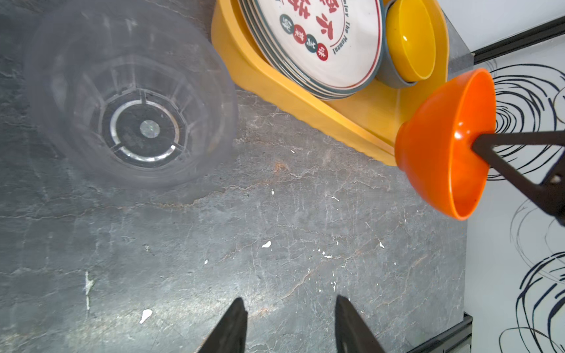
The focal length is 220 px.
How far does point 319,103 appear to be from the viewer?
0.190 metres

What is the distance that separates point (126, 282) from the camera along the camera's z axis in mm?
174

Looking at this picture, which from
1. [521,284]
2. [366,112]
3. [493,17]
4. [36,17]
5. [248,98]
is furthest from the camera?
[493,17]

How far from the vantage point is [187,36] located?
0.203 metres

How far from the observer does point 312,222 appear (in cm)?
27.7

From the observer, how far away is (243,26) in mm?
231

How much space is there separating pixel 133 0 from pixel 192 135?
0.343ft

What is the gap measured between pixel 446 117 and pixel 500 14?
684 mm

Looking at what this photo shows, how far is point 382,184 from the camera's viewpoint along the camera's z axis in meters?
0.363

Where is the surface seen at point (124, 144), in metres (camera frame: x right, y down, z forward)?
(-0.121, -0.023, 0.176)

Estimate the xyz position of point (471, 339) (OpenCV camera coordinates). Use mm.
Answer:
(527, 422, 576)

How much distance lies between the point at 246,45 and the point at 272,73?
24 millimetres

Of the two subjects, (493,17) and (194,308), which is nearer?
(194,308)

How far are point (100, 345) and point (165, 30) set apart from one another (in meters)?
0.236

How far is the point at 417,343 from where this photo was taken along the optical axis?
0.420m

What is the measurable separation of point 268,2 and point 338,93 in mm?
106

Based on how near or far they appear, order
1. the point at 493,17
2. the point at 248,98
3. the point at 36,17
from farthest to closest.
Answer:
the point at 493,17, the point at 248,98, the point at 36,17

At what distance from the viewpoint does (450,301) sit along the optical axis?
51.5 cm

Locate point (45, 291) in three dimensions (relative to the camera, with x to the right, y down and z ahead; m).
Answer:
(-0.157, 0.071, 0.151)

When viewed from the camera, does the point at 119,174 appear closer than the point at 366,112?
Yes

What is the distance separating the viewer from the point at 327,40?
0.257 metres

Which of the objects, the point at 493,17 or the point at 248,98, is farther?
the point at 493,17

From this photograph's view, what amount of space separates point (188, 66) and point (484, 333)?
872mm
